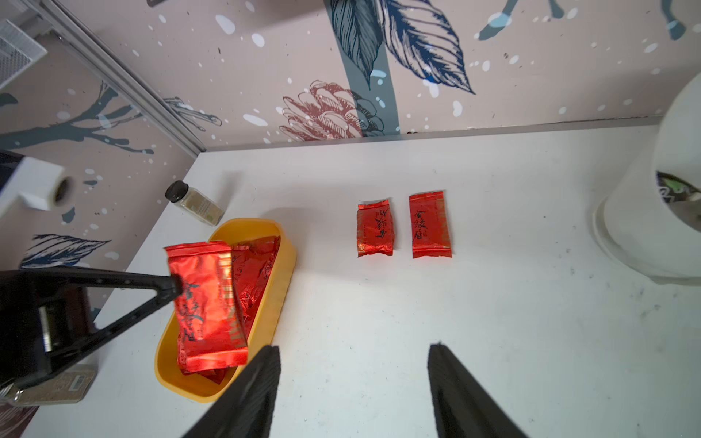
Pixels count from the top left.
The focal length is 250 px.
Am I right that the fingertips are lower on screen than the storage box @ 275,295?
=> yes
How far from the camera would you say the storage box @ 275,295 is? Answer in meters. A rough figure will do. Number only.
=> 0.37
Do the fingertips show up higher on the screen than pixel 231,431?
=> yes
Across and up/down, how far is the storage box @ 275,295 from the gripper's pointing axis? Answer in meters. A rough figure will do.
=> left: 0.12, down: 0.18
